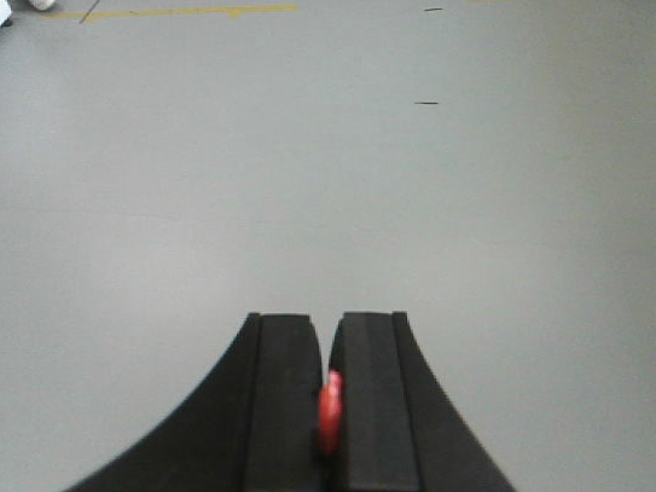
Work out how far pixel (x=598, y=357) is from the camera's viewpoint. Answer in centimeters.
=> About 121.0 centimeters from the camera.
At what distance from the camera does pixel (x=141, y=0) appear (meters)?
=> 2.509 meters from the camera.
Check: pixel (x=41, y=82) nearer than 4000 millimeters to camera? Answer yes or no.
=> yes
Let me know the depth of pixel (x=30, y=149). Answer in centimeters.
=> Maybe 185.2 centimeters.
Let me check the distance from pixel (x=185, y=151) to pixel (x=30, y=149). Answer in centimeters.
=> Close to 50.5 centimeters.
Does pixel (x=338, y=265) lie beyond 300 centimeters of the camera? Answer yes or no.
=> no
